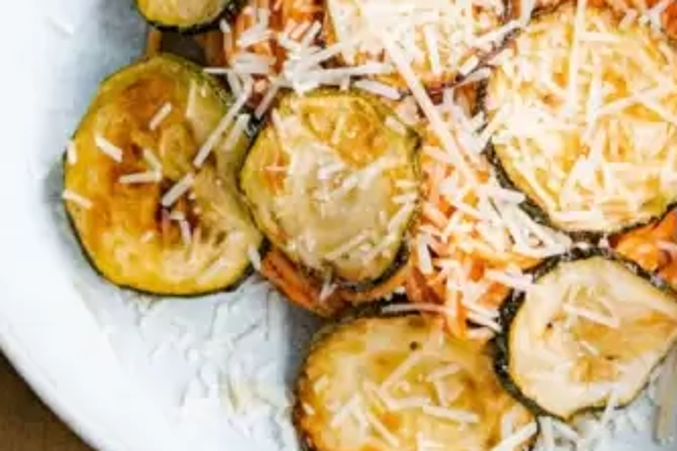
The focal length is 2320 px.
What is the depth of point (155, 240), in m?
0.544
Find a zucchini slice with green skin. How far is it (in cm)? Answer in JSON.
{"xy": [161, 181], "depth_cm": 54.5}
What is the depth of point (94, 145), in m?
0.549
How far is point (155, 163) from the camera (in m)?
0.544
